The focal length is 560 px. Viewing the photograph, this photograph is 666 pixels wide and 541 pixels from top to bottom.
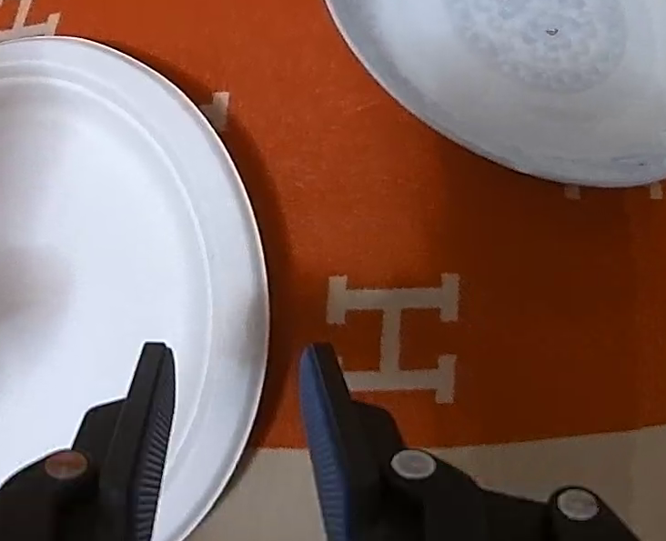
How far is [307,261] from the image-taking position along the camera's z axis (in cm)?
19.5

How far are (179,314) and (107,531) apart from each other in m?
0.122

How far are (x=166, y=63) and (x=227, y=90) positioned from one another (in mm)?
30

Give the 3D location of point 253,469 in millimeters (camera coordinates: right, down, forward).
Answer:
(-26, 70, 185)

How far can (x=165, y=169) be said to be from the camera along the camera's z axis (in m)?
0.187

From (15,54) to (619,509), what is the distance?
0.996 ft

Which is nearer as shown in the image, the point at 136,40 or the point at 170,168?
the point at 170,168

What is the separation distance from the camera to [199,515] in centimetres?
16.6

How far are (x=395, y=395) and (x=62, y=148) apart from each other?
157mm

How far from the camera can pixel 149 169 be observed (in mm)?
191

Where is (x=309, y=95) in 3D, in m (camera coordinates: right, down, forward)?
(-0.008, -0.066, 0.204)

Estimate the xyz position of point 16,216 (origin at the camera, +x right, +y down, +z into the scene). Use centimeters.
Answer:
(-12.6, -2.0, 19.6)

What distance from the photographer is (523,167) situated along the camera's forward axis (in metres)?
0.164

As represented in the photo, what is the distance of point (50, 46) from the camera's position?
0.191 meters

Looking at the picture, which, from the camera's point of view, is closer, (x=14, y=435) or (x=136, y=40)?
(x=14, y=435)

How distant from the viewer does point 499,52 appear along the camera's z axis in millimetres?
198

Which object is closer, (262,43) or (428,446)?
(428,446)

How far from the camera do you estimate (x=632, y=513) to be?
17.7 centimetres

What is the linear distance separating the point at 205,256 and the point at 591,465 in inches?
6.29

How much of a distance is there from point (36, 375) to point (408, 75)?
0.581ft

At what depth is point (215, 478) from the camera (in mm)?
167
